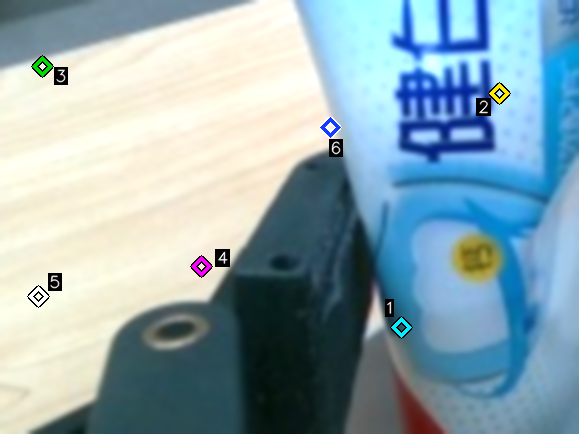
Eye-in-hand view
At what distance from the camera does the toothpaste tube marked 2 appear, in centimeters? 6.8
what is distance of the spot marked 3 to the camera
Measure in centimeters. 38.3
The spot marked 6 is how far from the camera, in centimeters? 31.8
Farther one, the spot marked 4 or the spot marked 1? spot marked 4
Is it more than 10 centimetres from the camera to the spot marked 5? Yes
